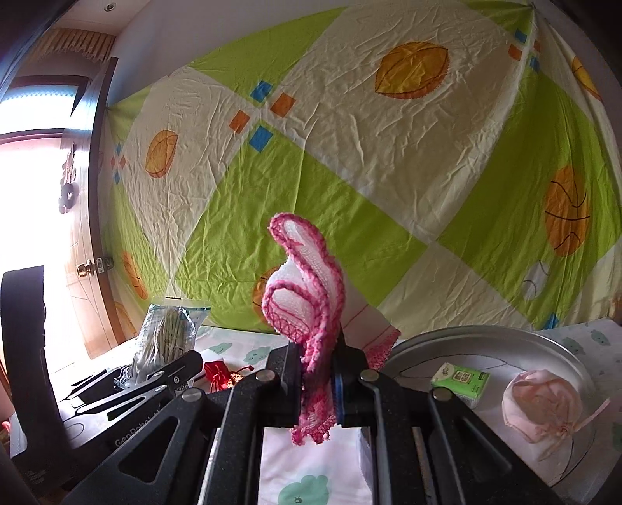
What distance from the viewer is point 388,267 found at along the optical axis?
0.367 metres

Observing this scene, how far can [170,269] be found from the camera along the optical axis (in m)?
0.520

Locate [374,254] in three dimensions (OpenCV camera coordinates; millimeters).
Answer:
(95, -21, 363)

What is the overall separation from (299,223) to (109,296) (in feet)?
3.118

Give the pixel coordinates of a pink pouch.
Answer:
(542, 404)

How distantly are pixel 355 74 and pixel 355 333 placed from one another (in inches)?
15.42

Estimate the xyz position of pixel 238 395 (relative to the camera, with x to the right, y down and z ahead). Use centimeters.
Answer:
(-2.5, 4.2, 6.7)

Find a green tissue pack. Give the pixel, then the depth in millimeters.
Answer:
(460,379), 223 millimeters

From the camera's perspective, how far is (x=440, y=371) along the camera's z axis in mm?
250

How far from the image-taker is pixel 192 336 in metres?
0.181

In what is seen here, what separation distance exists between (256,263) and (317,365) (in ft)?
1.168

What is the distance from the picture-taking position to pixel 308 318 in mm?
91

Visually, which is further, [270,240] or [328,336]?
[270,240]

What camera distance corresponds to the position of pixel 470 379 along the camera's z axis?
0.217 meters

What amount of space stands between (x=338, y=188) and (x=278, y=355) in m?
0.304

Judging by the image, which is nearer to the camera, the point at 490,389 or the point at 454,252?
the point at 490,389

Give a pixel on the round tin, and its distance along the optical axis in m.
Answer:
[505, 346], 0.245 m

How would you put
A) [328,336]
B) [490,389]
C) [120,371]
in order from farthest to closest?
[490,389] → [120,371] → [328,336]

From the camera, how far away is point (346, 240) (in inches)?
14.37

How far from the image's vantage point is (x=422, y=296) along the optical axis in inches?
14.81

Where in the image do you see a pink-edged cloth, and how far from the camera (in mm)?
(307, 295), 91 mm
